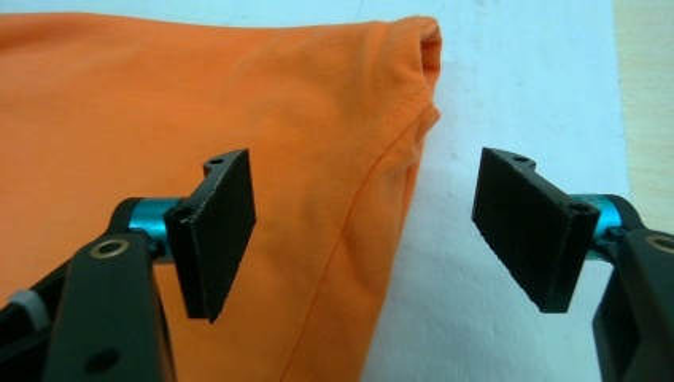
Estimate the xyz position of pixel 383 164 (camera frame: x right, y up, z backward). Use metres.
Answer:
(0.015, 0.008, -0.110)

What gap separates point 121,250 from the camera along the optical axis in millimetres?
67

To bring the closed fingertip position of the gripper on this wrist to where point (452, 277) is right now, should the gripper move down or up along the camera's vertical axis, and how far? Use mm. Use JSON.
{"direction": "down", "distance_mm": 24}

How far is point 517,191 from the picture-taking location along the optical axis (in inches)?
3.36

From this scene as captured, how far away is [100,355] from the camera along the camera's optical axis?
46 millimetres

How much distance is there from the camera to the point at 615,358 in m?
0.06

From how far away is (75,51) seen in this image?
0.17m

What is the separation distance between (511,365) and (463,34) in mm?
147

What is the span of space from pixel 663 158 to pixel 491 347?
12.2 centimetres

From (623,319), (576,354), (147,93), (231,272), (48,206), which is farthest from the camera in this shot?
(147,93)

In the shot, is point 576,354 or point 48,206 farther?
point 48,206

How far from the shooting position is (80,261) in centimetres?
6.4

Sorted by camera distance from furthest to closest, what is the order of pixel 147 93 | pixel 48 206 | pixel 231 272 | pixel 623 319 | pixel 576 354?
1. pixel 147 93
2. pixel 48 206
3. pixel 576 354
4. pixel 231 272
5. pixel 623 319

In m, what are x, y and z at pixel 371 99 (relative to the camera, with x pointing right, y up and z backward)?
(0.013, 0.034, -0.131)

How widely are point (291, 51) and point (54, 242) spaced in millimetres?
121

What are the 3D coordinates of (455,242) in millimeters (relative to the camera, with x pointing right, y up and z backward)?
(44, -19, -127)

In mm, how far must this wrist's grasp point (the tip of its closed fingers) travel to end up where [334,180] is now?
14

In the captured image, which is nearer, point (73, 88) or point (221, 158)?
point (221, 158)

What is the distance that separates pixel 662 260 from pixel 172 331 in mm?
118

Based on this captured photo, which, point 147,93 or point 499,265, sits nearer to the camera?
point 499,265

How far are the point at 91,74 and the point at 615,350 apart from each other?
215 millimetres

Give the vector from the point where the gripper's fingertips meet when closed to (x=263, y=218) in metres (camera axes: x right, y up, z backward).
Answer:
(-0.034, -0.003, -0.007)

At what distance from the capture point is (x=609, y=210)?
0.08 metres

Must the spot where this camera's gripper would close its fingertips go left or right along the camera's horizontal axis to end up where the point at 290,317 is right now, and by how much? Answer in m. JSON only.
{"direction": "left", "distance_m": 0.022}

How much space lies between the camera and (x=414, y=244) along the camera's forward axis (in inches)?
5.03

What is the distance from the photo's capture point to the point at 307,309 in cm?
9.8

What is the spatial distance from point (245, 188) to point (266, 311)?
0.04 meters
